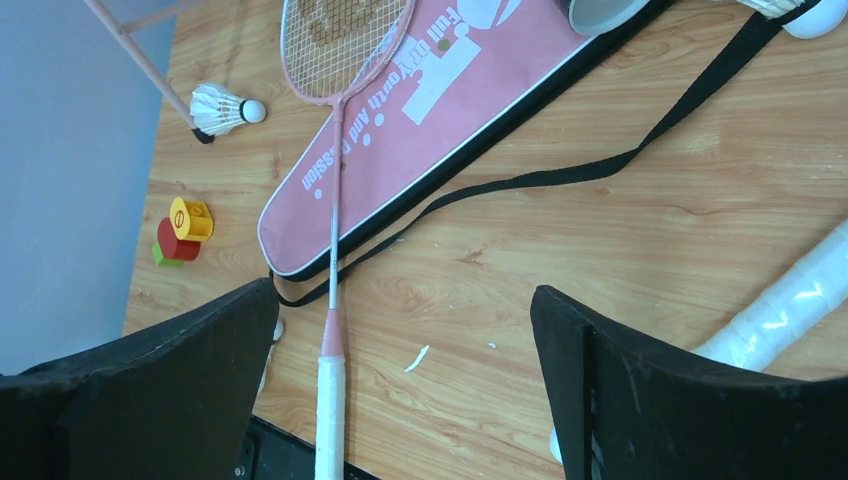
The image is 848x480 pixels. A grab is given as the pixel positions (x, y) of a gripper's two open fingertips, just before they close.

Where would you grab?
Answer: [[193, 194], [205, 246]]

